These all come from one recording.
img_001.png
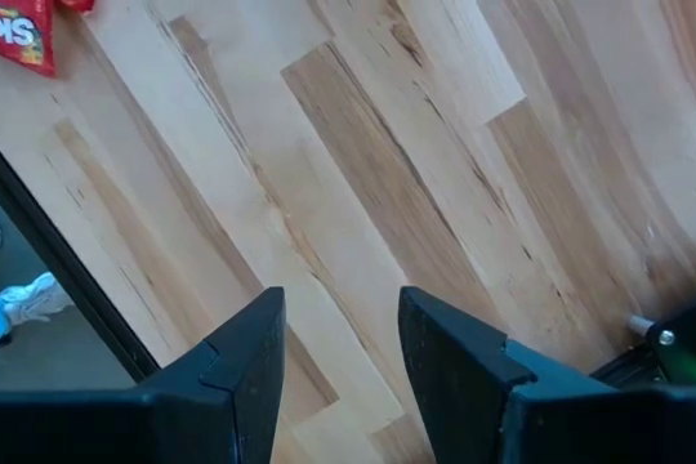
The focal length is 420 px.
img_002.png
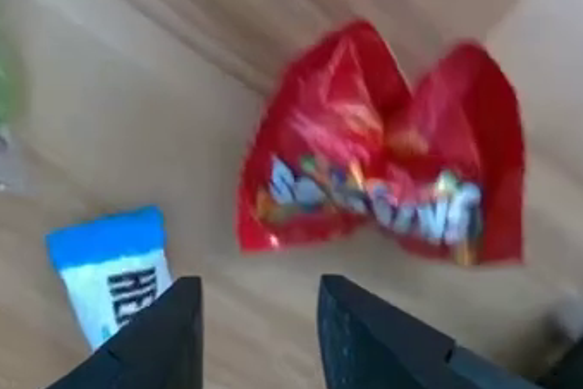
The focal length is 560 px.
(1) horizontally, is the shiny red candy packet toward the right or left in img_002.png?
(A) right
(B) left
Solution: (A) right
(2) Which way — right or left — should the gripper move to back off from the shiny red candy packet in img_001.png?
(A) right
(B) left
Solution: (A) right
